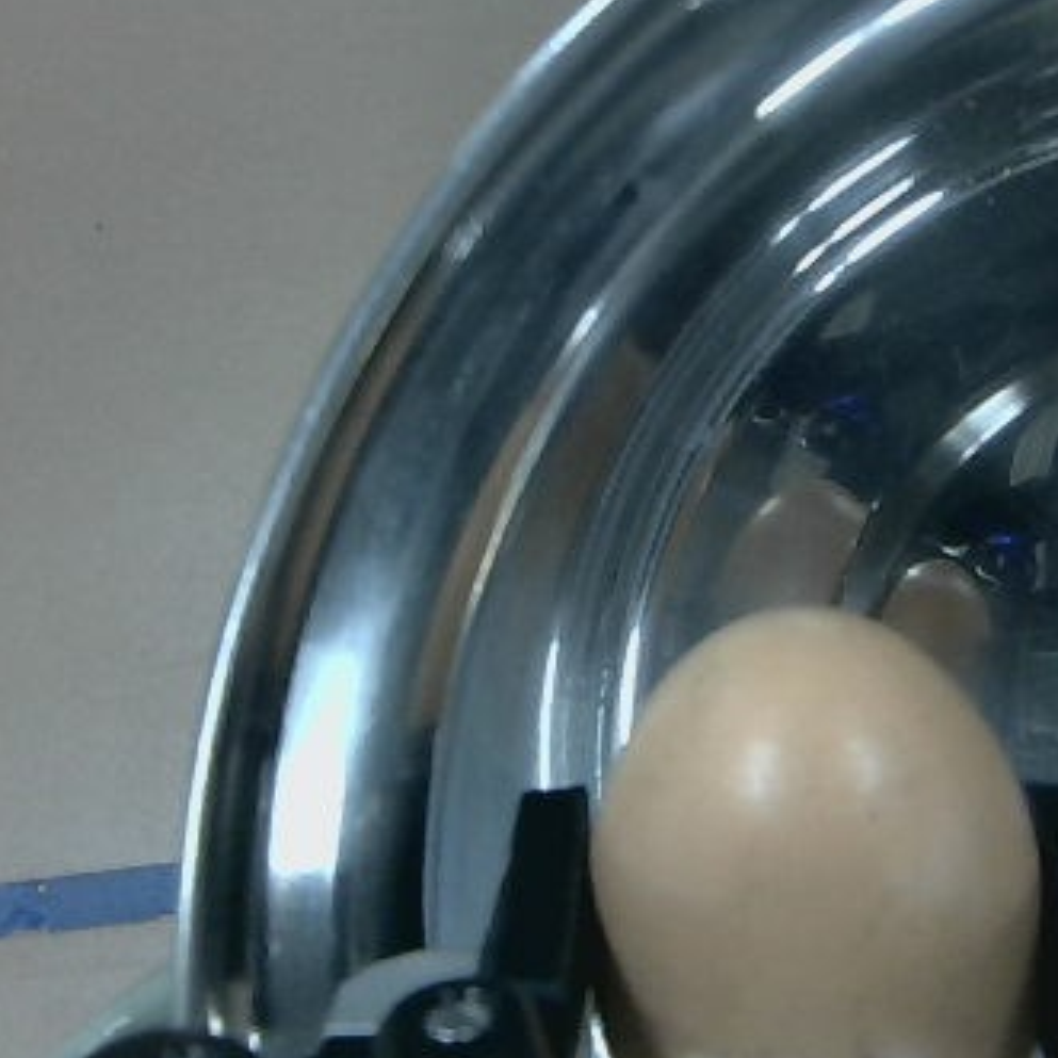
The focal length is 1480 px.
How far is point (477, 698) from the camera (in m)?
0.171
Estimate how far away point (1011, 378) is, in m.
0.231
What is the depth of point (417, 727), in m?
0.159
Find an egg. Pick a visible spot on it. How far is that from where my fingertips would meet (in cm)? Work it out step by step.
Where the fingertips would meet: pixel (800, 880), depth ~ 16.0 cm
Egg: pixel (816, 864), depth ~ 12.6 cm
Ahead = object depth - fingertip depth = 12.6 - 16.0 = -3.4 cm
Right of the fingertips ~ -0.1 cm
Down from the fingertips ~ -1.4 cm
Total distance = sqrt(ahead**2 + right**2 + down**2) = sqrt((-3.4)**2 + (-0.1)**2 + (-1.4)**2) = 3.7 cm
